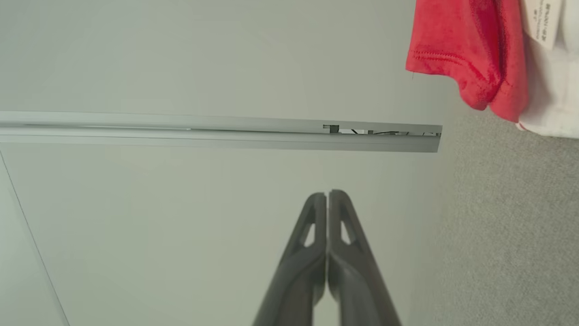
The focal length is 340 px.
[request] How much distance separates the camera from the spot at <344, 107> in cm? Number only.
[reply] 69.8
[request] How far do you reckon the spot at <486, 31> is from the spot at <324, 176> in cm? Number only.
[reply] 60.2
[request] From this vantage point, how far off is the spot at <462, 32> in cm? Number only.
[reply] 21.1
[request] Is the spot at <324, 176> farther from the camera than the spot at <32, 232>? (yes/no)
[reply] no
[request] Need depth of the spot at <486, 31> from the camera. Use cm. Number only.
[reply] 17.3
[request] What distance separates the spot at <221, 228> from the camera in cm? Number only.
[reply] 85.2
